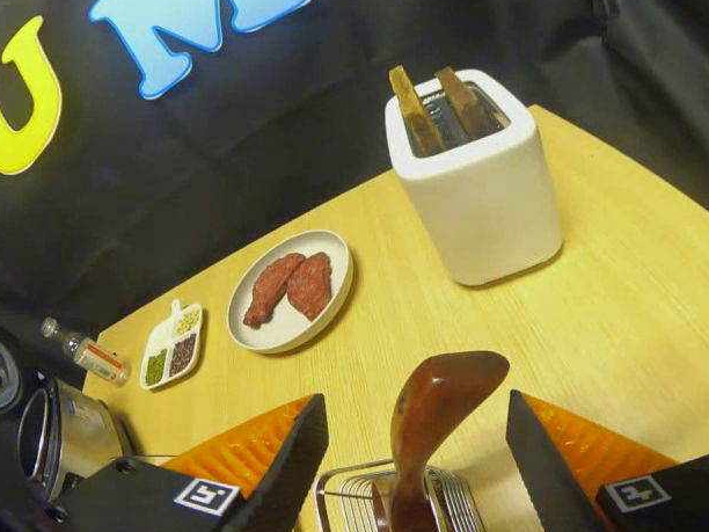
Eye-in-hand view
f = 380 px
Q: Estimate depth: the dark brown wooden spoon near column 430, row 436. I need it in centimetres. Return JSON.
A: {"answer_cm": 11.5}
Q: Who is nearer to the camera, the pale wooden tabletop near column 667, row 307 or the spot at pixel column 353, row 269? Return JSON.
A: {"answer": "pale wooden tabletop near column 667, row 307"}
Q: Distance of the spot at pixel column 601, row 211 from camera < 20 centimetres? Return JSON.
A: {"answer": false}
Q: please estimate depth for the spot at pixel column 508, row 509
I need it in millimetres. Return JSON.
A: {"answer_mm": 190}
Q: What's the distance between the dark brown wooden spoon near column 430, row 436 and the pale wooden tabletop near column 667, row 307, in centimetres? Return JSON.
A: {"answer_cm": 24.8}
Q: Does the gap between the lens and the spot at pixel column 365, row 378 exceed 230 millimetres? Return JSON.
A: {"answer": true}
